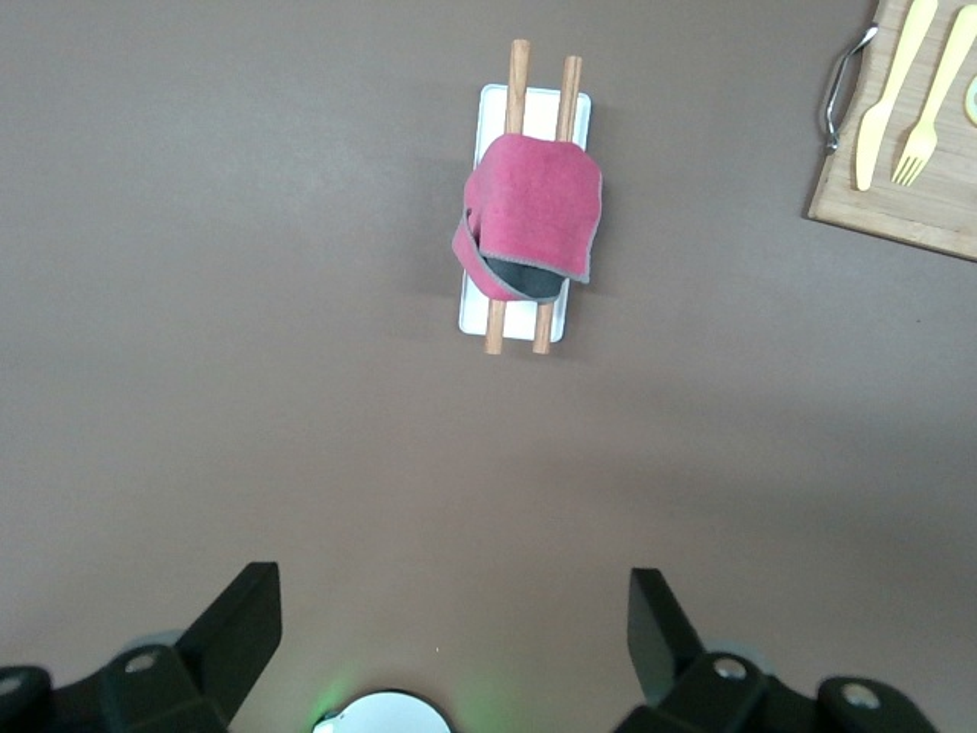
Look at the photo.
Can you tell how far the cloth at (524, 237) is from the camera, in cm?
46.6 centimeters

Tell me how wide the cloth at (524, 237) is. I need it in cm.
11.1 centimeters

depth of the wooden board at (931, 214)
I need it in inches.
22.5 inches

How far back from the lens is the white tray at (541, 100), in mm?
559 millimeters

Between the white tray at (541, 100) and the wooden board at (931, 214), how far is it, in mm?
397 millimeters

